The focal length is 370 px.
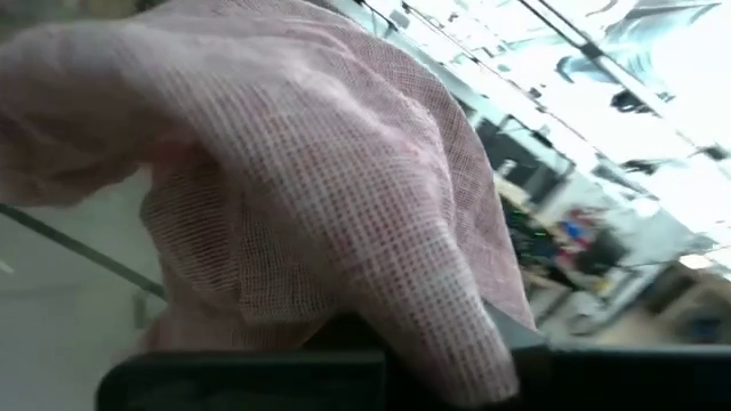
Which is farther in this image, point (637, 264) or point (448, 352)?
point (637, 264)

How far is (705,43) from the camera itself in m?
3.404

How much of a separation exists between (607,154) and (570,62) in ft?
3.518

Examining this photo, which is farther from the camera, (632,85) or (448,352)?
(632,85)

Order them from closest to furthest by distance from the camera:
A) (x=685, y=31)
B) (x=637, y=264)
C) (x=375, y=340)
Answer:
(x=375, y=340) → (x=685, y=31) → (x=637, y=264)

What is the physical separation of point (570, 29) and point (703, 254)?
2884mm

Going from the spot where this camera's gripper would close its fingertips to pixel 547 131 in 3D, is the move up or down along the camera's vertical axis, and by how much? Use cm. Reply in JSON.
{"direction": "up", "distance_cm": 80.6}

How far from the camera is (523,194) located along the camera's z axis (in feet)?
12.843

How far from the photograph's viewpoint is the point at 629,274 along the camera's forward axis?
4.137 metres

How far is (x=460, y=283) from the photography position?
0.211 feet

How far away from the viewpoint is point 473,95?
12.985 ft

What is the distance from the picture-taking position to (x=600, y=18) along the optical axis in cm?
349.6

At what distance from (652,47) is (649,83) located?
33.6 cm

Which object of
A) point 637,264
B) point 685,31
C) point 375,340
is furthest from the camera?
point 637,264

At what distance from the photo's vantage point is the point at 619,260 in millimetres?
4079

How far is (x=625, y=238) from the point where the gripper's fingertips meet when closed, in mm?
4788

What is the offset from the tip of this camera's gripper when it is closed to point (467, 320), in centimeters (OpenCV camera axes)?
(0.5, 0.1, -4.7)

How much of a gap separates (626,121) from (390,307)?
15.380ft

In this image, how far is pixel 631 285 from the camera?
164.56 inches

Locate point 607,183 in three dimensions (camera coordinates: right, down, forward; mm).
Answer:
(2549, -239, 4019)

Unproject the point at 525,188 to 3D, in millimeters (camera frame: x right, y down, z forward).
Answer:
(1619, -172, 3929)

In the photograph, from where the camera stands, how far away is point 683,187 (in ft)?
12.959

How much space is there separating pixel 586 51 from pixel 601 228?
184.3cm

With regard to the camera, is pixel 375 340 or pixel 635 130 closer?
pixel 375 340

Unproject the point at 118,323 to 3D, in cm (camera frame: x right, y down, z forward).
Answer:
(-110.0, 51.1, 158.2)

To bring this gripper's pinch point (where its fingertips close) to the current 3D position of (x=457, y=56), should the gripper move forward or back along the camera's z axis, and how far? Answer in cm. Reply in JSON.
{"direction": "forward", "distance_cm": 377.1}
